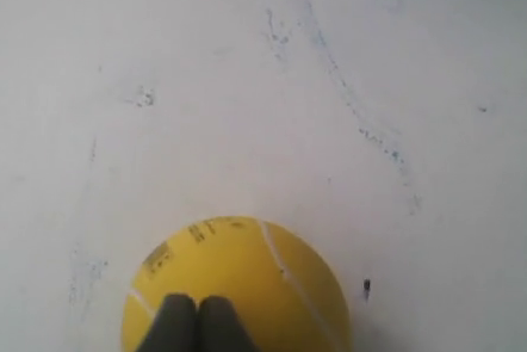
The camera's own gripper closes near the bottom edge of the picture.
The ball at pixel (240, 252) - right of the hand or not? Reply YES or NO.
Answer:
YES
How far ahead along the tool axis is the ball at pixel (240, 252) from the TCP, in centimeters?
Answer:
Looks like 1.9 cm.
